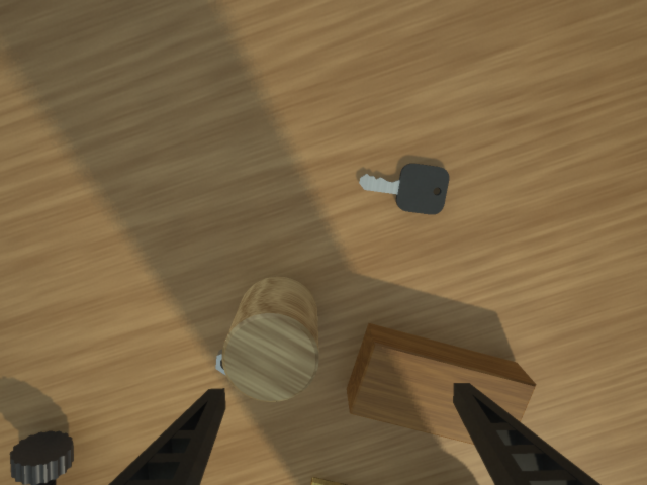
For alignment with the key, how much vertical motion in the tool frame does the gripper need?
1.5 inches up

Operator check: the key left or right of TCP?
right

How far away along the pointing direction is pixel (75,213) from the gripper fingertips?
5.3 inches

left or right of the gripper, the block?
right

